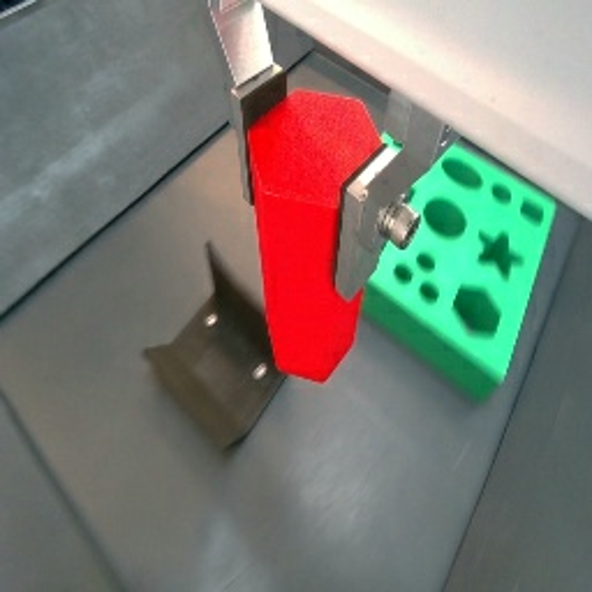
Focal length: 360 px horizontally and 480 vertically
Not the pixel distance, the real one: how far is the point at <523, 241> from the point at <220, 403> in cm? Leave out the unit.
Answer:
38.3
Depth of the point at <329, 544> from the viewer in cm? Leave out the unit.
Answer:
33.4
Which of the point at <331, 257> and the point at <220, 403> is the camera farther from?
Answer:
point at <220, 403>
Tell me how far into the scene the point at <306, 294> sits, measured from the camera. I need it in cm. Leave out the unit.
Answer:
14.6
